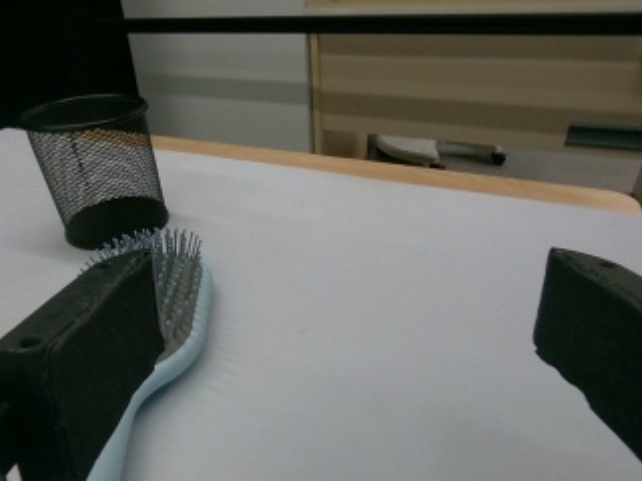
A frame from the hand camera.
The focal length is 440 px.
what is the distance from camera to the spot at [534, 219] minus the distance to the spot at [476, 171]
Roughly -63.9 inches.
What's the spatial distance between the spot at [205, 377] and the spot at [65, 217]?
About 7.6 inches.
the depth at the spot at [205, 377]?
8.7 inches from the camera.
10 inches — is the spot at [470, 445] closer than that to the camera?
yes
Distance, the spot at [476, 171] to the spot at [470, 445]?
Roughly 76.4 inches in a straight line.
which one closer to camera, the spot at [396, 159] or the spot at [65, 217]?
That's the spot at [65, 217].
